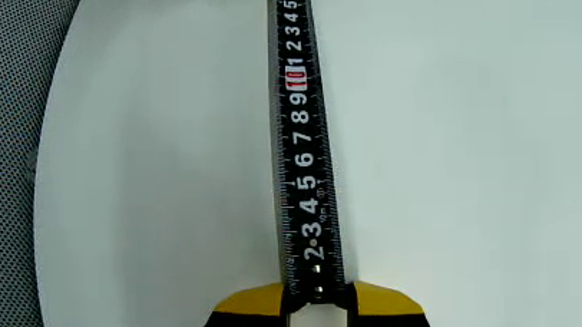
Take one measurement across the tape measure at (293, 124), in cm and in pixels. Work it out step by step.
Actual size ≈ 2.2 cm
Opposite edges: (273, 126), (326, 121)
Apparent size = √((326 - 273)² + (126 - 121)²) = 53 px
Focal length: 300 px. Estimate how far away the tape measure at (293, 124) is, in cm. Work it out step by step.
Distance = focal length · actual size / apparent size = 300 · 2.2 / 53 = 12.5 cm
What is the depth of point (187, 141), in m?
0.146
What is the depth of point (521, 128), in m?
0.140
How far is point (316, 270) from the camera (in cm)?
10.5
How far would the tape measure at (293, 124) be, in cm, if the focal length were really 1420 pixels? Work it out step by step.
Distance = focal length · actual size / apparent size = 1420 · 2.2 / 53 = 58.9 cm
